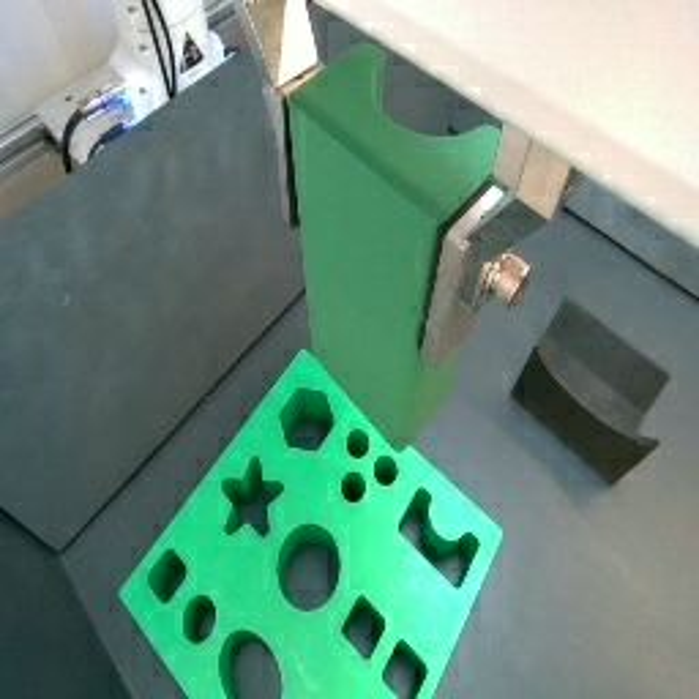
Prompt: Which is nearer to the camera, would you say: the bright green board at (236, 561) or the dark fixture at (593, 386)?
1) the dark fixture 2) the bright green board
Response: 2

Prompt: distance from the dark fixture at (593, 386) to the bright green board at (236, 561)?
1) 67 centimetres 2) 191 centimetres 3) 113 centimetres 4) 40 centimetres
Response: 4

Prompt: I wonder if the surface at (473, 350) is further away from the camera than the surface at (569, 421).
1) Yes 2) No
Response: 1

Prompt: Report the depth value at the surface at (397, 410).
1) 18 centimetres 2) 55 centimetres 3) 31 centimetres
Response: 1

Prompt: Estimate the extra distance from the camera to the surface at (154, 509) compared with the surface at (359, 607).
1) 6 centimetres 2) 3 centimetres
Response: 1

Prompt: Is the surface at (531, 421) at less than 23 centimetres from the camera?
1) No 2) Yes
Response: 1

